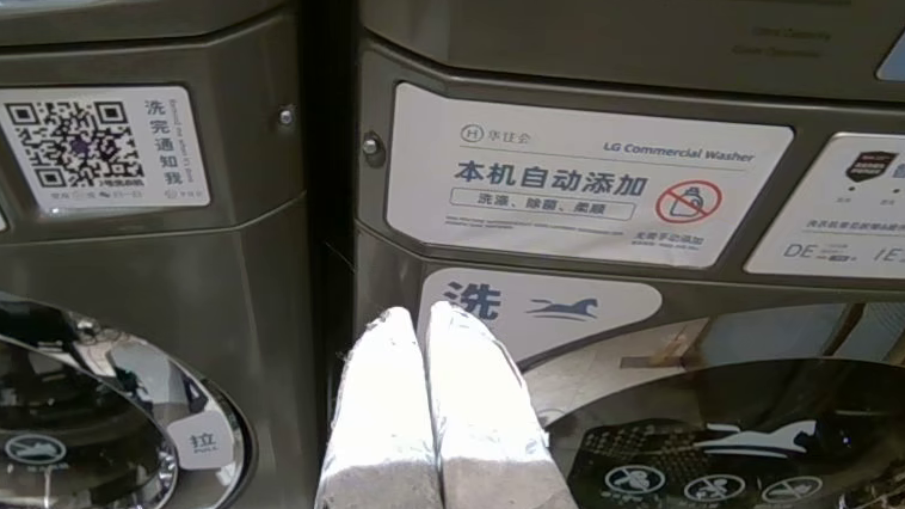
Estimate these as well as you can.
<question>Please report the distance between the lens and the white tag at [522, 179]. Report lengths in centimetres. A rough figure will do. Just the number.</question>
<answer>40</answer>
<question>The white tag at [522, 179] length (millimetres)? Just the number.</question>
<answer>189</answer>
